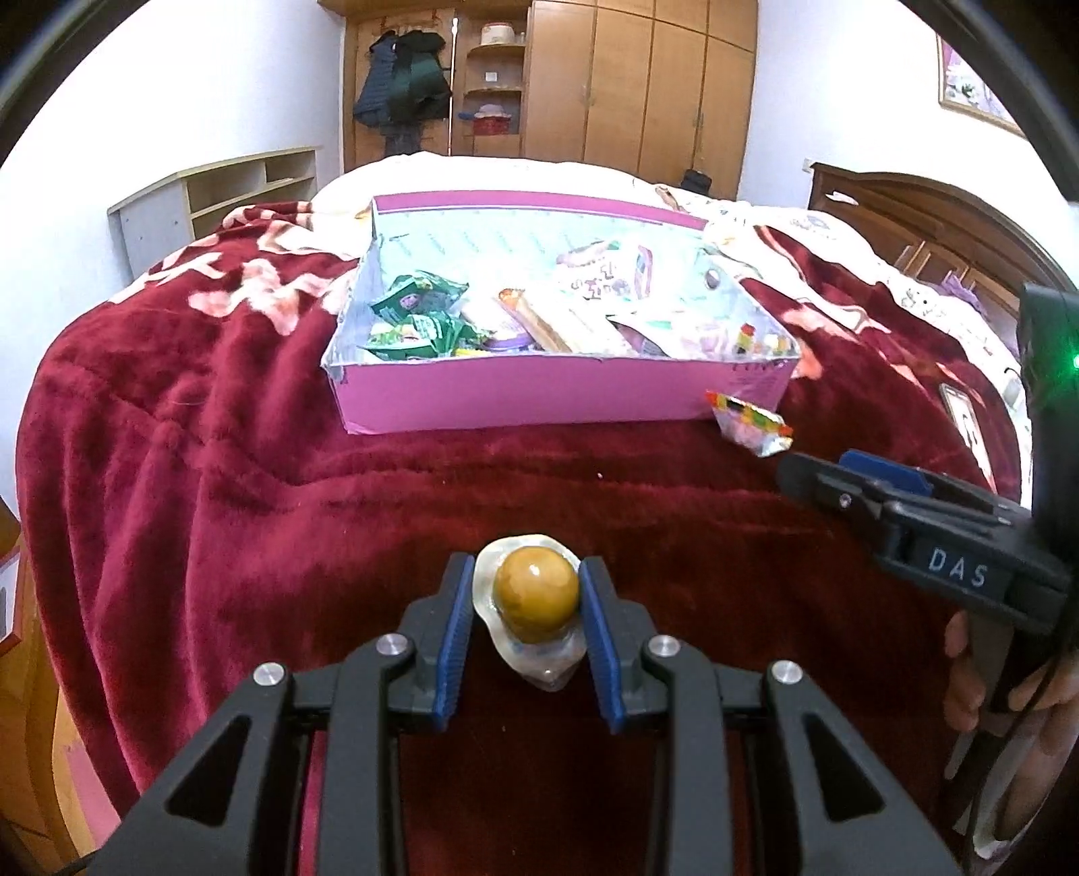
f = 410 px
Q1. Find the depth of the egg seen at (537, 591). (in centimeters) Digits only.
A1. 10.6

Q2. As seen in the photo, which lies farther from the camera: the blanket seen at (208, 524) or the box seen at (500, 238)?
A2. box

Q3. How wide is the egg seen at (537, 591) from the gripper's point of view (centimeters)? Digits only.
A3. 2.4

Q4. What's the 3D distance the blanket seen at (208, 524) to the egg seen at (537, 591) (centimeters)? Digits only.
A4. 14.2

